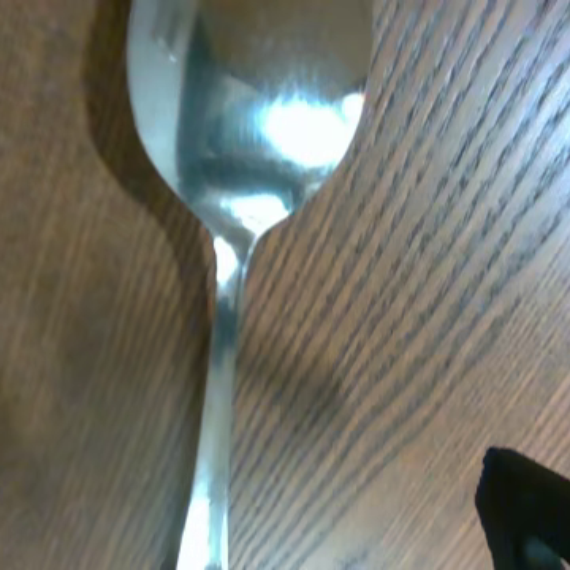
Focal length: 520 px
What's the planar correction from the current tool axis to the spoon at (247,70)? Tell me briefly.
Move 0.004 meters to the right and 0.068 meters up.

From the tips of the fingers, how far forward along the approach axis is the spoon at (247,70)? Tell me briefly.
Roughly 0.028 meters.

